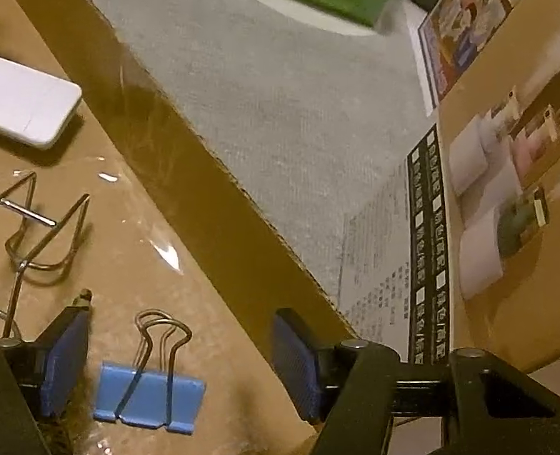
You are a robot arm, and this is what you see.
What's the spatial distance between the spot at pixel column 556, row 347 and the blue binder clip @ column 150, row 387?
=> ~150 millimeters
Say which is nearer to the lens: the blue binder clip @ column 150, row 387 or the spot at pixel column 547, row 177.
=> the spot at pixel column 547, row 177
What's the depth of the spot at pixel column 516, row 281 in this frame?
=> ~148 millimeters
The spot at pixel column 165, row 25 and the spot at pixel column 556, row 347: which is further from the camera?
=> the spot at pixel column 165, row 25
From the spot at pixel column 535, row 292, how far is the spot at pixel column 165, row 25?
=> ~284 millimeters
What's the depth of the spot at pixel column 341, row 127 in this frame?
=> ~339 millimeters
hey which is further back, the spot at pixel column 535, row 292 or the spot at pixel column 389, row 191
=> the spot at pixel column 389, row 191
